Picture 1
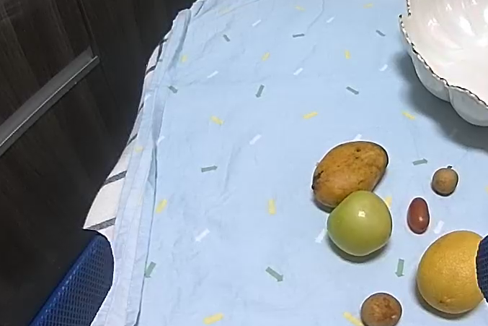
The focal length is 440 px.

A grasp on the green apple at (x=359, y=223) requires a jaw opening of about 5 centimeters.
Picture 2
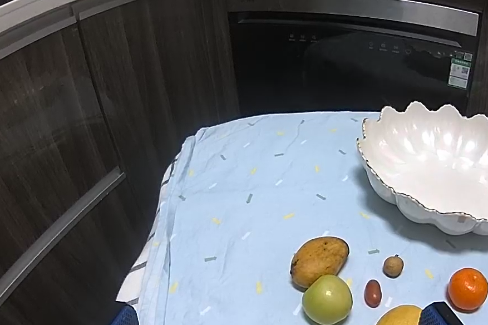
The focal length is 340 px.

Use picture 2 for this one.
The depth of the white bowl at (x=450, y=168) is 49 centimeters.
